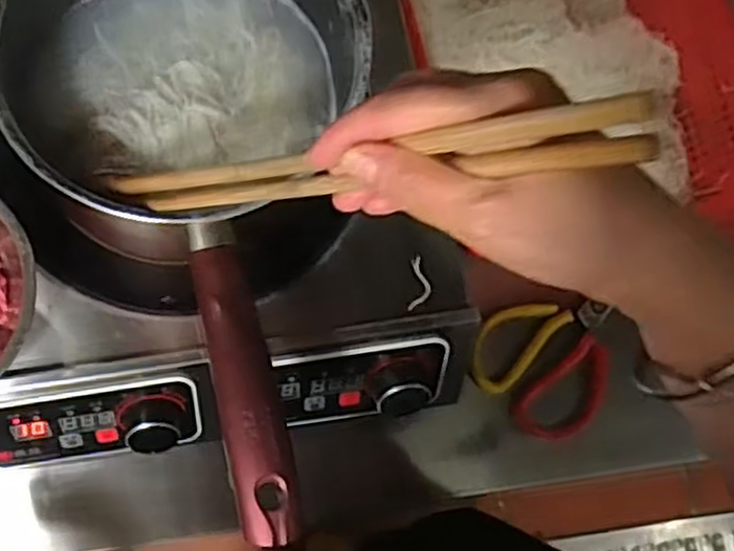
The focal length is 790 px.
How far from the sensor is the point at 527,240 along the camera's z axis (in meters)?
0.285

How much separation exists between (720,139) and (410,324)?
33.3 cm

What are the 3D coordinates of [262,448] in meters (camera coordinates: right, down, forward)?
(-0.055, 0.090, 0.403)

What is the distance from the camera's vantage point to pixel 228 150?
0.540 metres

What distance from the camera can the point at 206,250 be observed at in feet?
1.526

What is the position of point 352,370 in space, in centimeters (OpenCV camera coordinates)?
(-1.3, 6.9, 57.5)

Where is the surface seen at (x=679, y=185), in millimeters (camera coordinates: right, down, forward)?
(255, -74, 738)

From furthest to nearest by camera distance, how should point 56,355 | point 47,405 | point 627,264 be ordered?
point 56,355
point 47,405
point 627,264

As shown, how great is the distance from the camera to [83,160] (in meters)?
0.513

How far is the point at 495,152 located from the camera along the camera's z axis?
28.3 cm

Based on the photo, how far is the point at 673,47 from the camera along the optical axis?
0.755 meters

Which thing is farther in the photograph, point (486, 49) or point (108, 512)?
point (486, 49)

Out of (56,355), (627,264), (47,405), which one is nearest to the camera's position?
(627,264)

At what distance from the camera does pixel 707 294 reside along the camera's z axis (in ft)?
0.961

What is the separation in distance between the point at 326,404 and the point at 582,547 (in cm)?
33.9

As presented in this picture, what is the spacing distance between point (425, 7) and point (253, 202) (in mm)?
346

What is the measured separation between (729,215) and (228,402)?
490 mm

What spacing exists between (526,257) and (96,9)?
418 millimetres

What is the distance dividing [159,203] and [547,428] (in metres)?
0.407

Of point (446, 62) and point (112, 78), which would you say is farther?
point (446, 62)

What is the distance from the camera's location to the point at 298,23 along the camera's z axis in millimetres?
580

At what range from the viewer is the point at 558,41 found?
0.737 metres

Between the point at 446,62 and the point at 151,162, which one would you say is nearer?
the point at 151,162
